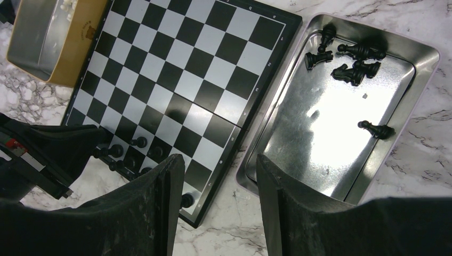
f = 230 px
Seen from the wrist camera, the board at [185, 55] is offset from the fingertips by 1.9 inches left.
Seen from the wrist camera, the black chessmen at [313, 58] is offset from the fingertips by 3.9 inches right.
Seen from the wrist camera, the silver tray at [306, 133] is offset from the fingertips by 3.8 inches right.
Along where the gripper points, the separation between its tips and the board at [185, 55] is 7.3 inches.
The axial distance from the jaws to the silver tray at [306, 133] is 3.3 inches.
